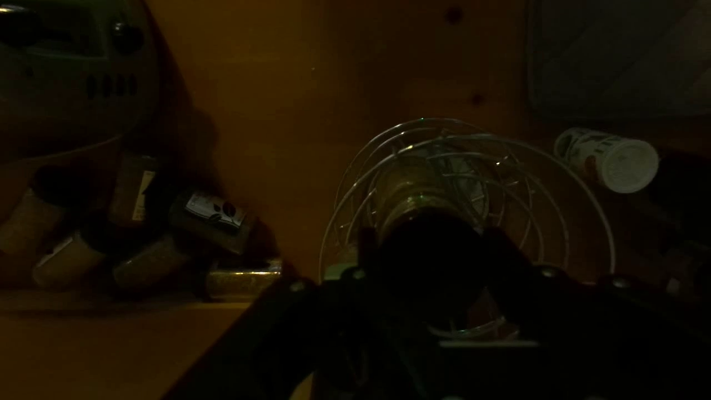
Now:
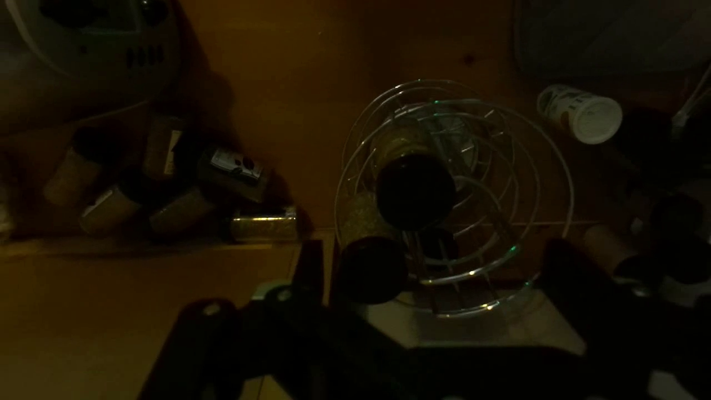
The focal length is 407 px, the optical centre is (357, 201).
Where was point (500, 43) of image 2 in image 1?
[511, 82]
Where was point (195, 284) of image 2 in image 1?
[155, 352]
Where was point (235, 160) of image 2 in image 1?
[214, 206]
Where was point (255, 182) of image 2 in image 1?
[236, 231]
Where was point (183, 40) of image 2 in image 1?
[164, 74]
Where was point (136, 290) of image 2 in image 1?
[85, 358]
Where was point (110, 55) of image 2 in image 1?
[65, 80]
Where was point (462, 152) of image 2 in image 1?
[472, 201]
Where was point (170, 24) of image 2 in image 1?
[147, 54]
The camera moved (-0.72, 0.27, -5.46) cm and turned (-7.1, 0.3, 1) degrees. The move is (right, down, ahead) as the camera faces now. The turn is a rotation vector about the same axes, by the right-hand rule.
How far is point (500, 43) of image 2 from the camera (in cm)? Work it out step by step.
Match in image 1: (511, 82)
Lens distortion: small
With the camera's turn undone = (511, 82) rotated by (7.1, -0.3, -1) degrees = (513, 22)
Parallax in y = 22 - 43 = -21 px
Pixels from centre = 22 - 201 = -179 px
Depth = (focal length * move down - pixels from centre * move ahead) / parallax = (407 * 0.27 - (-179) * (-5.46)) / (-21) = (109.89 - 977.34) / (-21) = -867.45 / (-21) = 41.3 cm
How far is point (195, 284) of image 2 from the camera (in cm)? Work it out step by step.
Match in image 1: (155, 352)
Lens distortion: small
With the camera's turn undone = (155, 352) rotated by (7.1, -0.3, -1) degrees = (162, 301)
Parallax in x = 162 - 195 = -33 px
Pixels from centre = 162 - 357 = -195 px
Depth = (focal length * move right - pixels from centre * move ahead) / parallax = (407 * (-0.72) - (-195) * (-5.46)) / (-33) = (-293.04 - 1064.7) / (-33) = -1357.74 / (-33) = 41.1 cm
